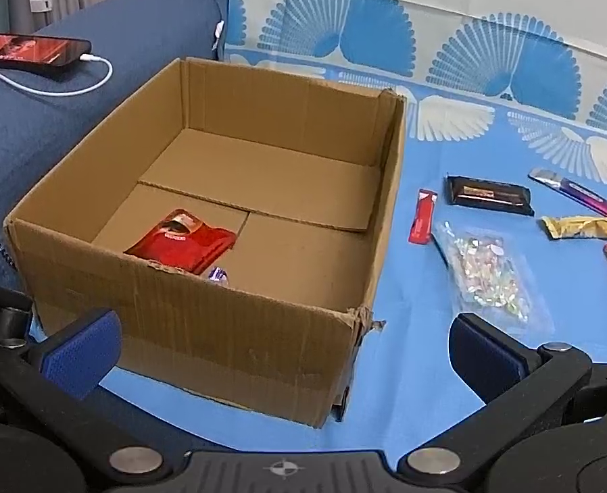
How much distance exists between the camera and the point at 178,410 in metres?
0.39

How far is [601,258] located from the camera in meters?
0.55

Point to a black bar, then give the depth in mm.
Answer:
[490, 193], 617 mm

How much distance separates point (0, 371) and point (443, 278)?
485mm

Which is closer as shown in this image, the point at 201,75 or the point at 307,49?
the point at 201,75

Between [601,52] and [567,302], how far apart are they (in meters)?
0.49

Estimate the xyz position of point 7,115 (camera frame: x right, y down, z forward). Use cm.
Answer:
(-29.0, -12.2, 42.3)

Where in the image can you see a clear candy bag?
(486, 269)

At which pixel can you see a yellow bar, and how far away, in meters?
(584, 227), 0.575 meters

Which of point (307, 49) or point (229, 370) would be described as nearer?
point (229, 370)

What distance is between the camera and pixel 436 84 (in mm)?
811

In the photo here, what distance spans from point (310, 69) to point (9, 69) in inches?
20.53

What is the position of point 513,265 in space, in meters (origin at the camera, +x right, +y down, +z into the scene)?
(0.235, 0.025, 0.535)

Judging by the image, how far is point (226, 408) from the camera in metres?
0.40

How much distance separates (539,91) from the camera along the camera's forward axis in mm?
768

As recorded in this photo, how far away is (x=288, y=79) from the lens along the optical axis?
0.57 m

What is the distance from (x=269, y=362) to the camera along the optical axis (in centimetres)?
35.4

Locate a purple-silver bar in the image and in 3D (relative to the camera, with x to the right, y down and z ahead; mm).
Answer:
(575,190), at (388, -72, 646)

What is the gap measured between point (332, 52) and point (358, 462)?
846mm

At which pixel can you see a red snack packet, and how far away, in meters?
(183, 246), 0.471 meters

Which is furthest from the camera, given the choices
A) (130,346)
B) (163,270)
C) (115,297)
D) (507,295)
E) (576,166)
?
(576,166)

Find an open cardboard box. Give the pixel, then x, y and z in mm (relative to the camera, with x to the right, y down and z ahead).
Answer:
(223, 317), at (-53, 48, 335)

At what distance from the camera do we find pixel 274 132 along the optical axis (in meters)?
0.62
